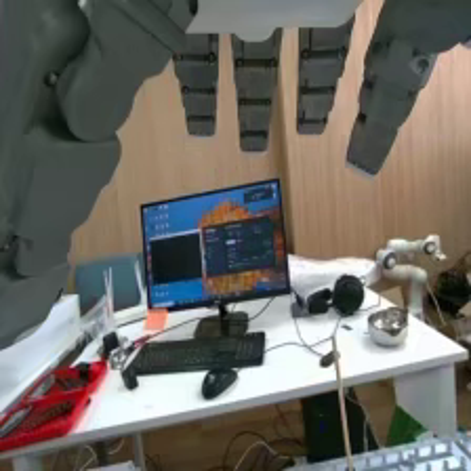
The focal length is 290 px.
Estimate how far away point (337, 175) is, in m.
2.626
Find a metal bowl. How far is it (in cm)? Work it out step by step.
Location: (387, 326)
Opposite edges: (369, 326), (406, 326)
Span in pixels = 406 - 369 = 37 px
Physical span ≈ 10.3 cm
Distance = focal length * physical span / span in pixels = 290 * 10.3 / 37 = 80.7 cm
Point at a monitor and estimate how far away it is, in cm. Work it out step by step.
Location: (221, 247)
Opposite edges: (146, 256), (284, 243)
Span in pixels = sqrt((284 - 146)^2 + (256 - 243)^2) = 139 px
Physical span ≈ 53.4 cm
Distance = focal length * physical span / span in pixels = 290 * 53.4 / 139 = 111.4 cm
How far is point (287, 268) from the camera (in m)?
1.054
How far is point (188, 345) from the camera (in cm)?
98.8
